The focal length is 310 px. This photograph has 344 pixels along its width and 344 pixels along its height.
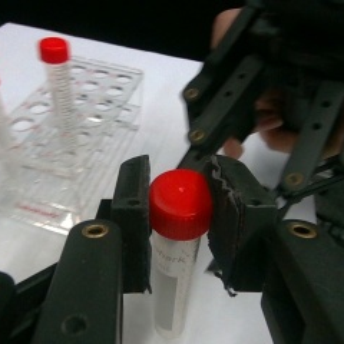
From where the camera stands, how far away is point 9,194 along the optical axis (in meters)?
0.243

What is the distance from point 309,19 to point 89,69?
220 millimetres

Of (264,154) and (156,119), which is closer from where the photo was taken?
(264,154)

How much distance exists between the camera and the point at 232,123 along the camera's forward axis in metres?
0.159

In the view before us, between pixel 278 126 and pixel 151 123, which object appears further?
pixel 151 123

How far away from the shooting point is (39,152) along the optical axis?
8.40 inches

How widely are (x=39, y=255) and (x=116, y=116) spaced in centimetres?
12.7

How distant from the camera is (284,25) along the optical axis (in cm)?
14.5

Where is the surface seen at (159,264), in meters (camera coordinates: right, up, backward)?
(-0.004, -0.030, -0.102)

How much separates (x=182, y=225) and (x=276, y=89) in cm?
13.6

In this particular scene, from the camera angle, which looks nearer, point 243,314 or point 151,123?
point 243,314

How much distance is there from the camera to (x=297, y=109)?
188 millimetres

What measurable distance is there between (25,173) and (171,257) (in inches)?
6.97

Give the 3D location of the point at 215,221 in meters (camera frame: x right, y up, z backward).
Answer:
(0.012, -0.013, -0.086)

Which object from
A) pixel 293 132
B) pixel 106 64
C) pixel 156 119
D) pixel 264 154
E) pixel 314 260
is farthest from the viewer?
pixel 156 119

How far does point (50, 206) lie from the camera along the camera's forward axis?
235mm

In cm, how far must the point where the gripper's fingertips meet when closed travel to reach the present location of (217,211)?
3.1

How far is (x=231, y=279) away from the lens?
77mm

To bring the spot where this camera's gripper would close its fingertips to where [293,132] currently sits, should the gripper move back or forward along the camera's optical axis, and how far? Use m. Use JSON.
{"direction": "forward", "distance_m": 0.089}

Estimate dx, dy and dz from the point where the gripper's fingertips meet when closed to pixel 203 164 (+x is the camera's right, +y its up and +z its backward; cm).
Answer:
(1.3, 1.1, -3.4)

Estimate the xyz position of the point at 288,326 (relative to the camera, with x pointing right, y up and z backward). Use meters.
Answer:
(0.024, -0.032, -0.065)

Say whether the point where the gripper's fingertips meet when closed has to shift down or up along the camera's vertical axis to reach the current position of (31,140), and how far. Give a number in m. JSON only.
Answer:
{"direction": "up", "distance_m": 0.030}

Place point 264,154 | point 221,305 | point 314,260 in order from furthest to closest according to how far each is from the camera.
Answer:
1. point 264,154
2. point 221,305
3. point 314,260

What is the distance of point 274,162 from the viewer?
342 millimetres

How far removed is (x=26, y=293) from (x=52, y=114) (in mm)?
209

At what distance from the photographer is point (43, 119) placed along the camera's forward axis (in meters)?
0.240

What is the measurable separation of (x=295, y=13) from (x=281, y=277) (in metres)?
0.118
